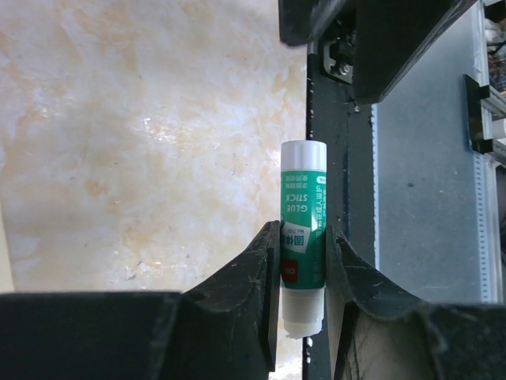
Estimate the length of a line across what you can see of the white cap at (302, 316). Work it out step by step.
Real size ≈ 1.9 cm
Endpoints: (302, 290), (302, 337)
Size in the image = 337 - 290 = 47 px
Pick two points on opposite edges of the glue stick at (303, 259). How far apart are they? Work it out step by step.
Real size ≈ 7.8 cm
Endpoints: (303, 141), (303, 336)
Size in the image = 336 - 141 = 195 px
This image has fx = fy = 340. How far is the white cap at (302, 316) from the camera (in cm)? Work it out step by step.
Depth = focal length × real size / size in the image = 340 × 1.9 / 47 = 13.7 cm
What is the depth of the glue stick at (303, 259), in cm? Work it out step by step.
Depth = focal length × real size / size in the image = 340 × 7.8 / 195 = 13.6 cm
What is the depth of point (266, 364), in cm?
9.6
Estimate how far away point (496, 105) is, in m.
0.784
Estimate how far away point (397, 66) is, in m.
0.150
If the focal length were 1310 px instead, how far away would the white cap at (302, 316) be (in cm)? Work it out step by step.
Depth = focal length × real size / size in the image = 1310 × 1.9 / 47 = 53.0 cm
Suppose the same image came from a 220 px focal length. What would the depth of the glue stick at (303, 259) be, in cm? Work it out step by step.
Depth = focal length × real size / size in the image = 220 × 7.8 / 195 = 8.8 cm
